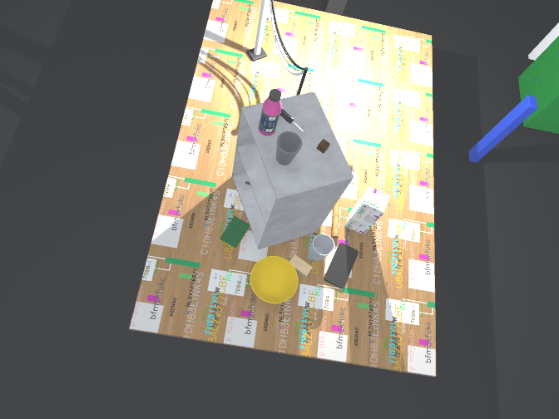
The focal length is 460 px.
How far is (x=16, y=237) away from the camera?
2124 mm

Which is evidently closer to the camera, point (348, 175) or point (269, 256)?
point (348, 175)

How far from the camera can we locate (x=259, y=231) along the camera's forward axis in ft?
5.248

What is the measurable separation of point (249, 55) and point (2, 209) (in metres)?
1.368

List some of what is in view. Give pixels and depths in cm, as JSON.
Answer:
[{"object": "cup", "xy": [289, 145], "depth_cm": 123.2}, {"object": "bottle", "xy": [270, 113], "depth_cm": 117.0}, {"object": "block", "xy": [300, 265], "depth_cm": 155.9}]

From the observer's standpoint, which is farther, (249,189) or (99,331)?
(99,331)

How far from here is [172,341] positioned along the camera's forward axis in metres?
2.057

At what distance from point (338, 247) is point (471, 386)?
114.2 centimetres

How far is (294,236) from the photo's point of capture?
159.3 centimetres

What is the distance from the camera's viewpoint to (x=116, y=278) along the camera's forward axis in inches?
83.66

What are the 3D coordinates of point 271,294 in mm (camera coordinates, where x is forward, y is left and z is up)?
(1522, 26, -280)

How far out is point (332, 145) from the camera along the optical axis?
4.226 ft

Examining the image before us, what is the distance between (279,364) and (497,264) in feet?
4.209

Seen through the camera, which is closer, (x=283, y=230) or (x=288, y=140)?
(x=288, y=140)

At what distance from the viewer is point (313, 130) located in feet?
4.256

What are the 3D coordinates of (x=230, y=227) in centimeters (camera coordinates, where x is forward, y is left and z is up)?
(156.7, 16.5, -6.0)

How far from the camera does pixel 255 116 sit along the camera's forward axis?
1.284 meters

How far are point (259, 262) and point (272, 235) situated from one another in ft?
0.356
